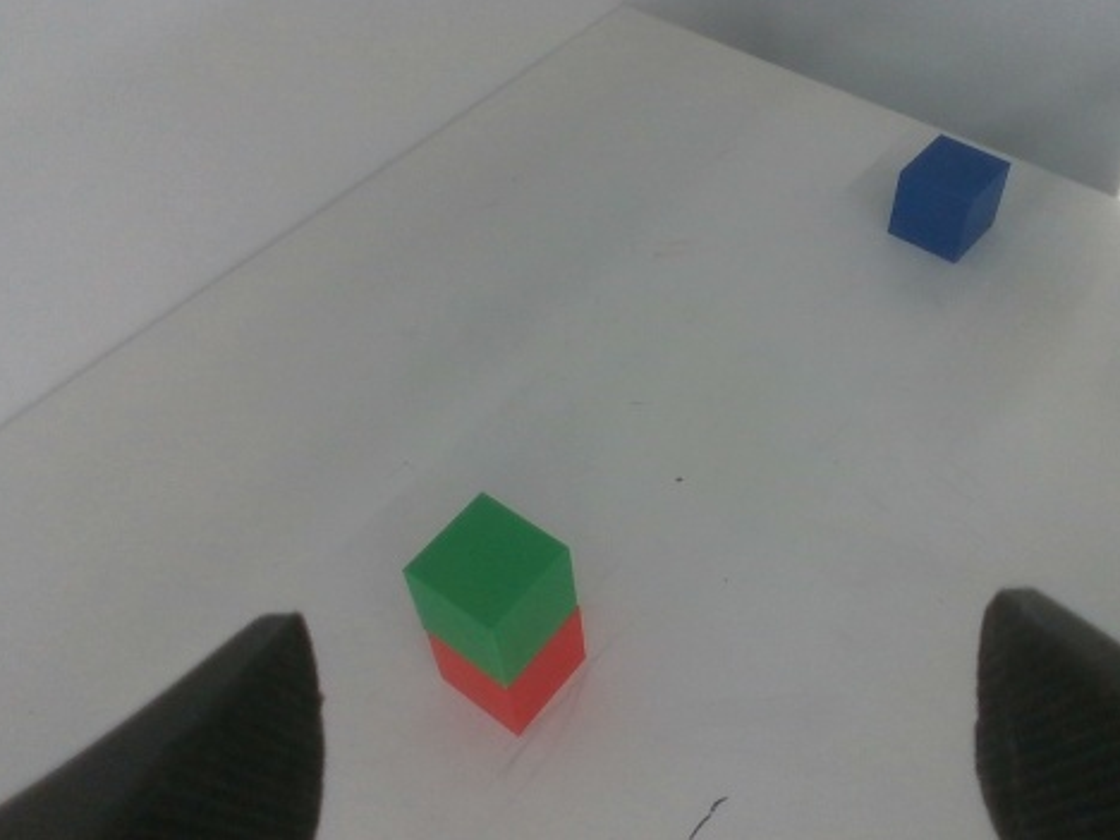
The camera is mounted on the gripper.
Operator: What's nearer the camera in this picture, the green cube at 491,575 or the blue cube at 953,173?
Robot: green cube
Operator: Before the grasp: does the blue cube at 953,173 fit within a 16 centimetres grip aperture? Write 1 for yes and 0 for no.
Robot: 1
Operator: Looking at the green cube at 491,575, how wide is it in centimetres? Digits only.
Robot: 6.7
